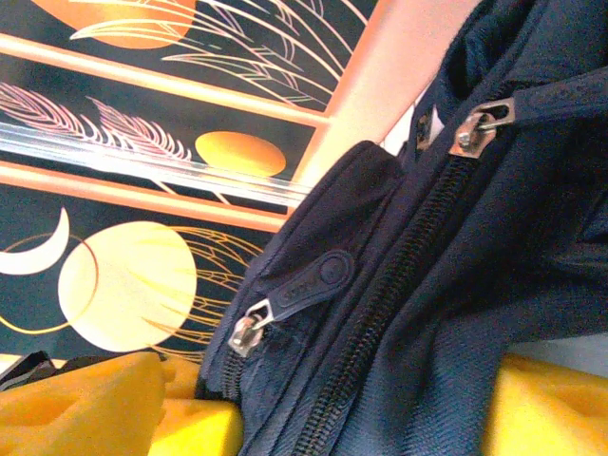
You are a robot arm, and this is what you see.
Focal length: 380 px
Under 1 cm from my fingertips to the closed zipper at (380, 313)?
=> no
